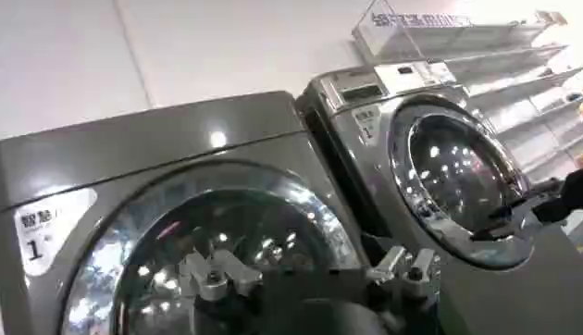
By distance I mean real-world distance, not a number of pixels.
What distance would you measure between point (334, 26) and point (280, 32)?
0.53 meters

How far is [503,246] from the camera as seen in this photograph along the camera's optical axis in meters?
0.78

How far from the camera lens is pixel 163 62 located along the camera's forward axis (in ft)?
5.34

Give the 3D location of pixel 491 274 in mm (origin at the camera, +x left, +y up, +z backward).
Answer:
(-495, -264, -742)

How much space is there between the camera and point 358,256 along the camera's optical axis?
67.4 cm

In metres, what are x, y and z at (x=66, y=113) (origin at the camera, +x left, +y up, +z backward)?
(0.975, 0.234, -1.321)

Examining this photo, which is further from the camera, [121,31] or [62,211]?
[121,31]

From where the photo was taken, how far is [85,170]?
0.57 meters

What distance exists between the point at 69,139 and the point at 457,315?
88.4 centimetres

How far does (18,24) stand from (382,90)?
1.64 meters

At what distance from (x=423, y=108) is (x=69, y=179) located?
984mm

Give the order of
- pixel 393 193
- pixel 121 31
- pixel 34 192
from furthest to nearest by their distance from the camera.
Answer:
pixel 121 31
pixel 393 193
pixel 34 192

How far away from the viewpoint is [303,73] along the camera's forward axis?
202.9 centimetres

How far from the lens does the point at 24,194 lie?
1.734 feet

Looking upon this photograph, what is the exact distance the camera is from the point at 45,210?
0.53 m

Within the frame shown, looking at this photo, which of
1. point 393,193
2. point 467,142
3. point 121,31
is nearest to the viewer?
point 393,193

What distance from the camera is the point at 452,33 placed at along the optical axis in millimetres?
2567

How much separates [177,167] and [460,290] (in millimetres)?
693

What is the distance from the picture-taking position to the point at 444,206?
91.9cm

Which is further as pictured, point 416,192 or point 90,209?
point 416,192

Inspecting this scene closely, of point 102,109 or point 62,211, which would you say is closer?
point 62,211

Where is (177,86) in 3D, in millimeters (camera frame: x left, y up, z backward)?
(595, 421, -1597)

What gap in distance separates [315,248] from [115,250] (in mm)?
380
